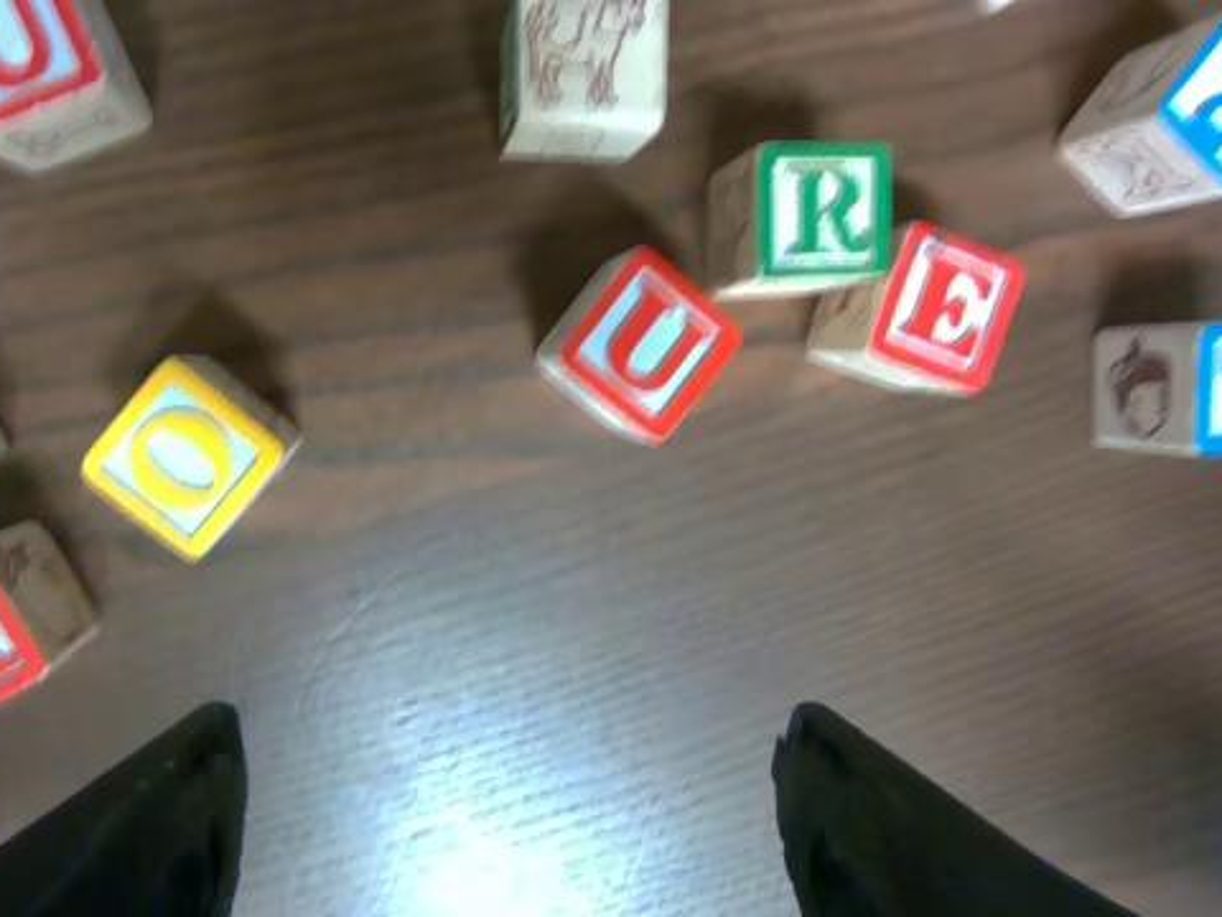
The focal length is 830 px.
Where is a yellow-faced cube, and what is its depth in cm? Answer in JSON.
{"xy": [189, 454], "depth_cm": 16.3}
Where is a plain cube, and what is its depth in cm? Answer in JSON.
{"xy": [586, 47], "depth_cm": 16.4}
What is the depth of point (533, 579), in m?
0.207
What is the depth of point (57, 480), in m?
0.190
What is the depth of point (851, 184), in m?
0.174
